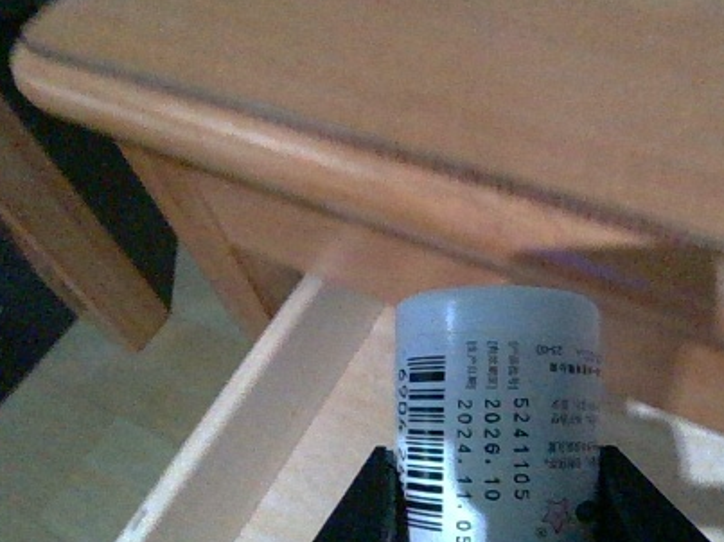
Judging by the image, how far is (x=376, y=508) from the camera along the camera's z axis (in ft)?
0.27

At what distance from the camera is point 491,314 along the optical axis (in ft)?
0.29

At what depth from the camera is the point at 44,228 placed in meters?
0.66

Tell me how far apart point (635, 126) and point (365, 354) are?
0.788ft

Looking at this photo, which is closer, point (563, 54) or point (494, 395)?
point (494, 395)

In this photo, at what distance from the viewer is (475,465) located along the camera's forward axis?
0.280 feet

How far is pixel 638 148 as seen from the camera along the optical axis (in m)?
0.17

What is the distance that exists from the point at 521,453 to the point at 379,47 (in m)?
0.16

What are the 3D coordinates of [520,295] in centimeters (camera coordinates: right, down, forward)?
(2.0, 0.3, 8.8)

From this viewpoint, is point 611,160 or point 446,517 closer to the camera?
point 446,517

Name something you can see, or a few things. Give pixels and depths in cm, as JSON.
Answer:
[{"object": "medicine bottle", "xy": [494, 435], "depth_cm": 8.5}]

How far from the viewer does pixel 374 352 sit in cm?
39.0

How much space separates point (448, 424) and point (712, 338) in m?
0.10

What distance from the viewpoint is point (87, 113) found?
0.25 m

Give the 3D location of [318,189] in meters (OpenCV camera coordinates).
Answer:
(-0.011, -0.022, 0.199)

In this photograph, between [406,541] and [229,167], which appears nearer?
[406,541]

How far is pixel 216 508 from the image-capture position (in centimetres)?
32.1

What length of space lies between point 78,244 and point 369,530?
67.1 cm
